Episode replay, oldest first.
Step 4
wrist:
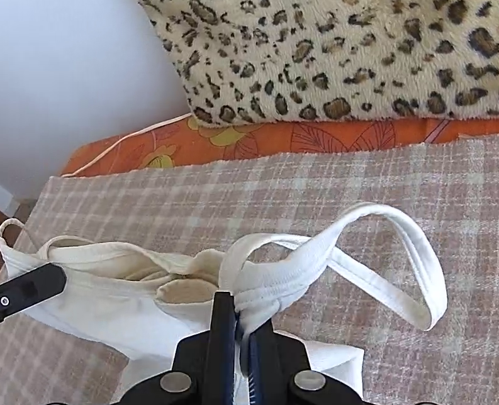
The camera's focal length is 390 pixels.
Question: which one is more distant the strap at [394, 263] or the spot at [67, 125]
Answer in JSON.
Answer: {"result": "spot at [67, 125]"}

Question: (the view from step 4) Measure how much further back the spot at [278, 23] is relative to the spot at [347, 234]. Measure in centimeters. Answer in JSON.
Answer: {"result_cm": 5}

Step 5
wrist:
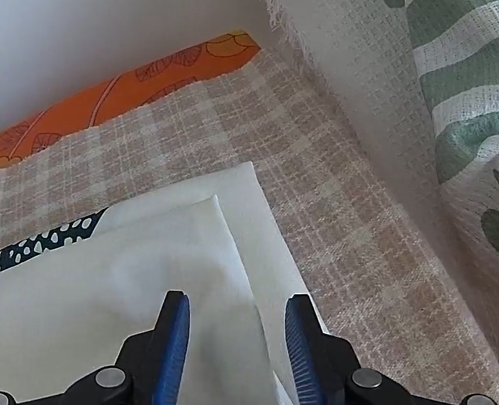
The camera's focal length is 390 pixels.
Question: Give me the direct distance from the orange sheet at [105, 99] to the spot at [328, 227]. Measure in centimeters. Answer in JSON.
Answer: {"result_cm": 24}

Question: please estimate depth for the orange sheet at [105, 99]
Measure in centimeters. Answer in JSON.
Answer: {"result_cm": 34}

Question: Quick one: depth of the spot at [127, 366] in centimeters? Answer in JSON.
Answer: {"result_cm": 8}

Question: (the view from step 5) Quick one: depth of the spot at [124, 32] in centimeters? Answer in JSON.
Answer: {"result_cm": 39}

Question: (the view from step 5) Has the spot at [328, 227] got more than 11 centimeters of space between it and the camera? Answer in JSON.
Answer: {"result": true}

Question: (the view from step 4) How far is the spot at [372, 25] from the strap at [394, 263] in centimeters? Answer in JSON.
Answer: {"result_cm": 18}

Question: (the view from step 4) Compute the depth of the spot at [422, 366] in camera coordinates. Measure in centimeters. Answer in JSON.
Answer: {"result_cm": 19}

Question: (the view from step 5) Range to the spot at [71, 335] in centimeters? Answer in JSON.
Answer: {"result_cm": 14}

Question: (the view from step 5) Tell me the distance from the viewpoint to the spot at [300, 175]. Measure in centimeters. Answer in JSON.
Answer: {"result_cm": 25}

